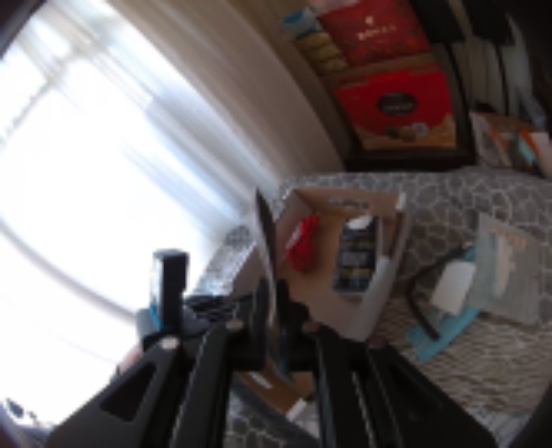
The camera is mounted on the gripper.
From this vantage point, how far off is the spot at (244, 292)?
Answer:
approximately 29 cm
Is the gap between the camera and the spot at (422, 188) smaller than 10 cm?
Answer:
nope
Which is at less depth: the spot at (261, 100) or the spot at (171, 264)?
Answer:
the spot at (171, 264)
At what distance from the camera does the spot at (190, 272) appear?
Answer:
approximately 58 cm
